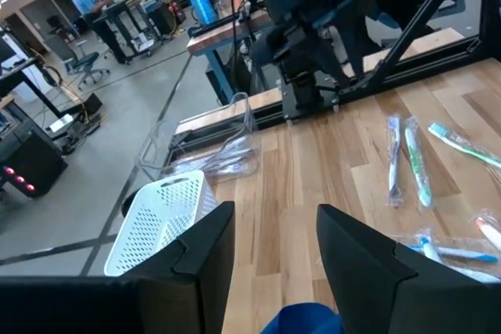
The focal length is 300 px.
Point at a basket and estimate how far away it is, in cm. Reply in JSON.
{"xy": [175, 200], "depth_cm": 59.3}
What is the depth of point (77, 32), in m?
5.446
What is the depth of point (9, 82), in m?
3.459
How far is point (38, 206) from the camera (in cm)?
296.6
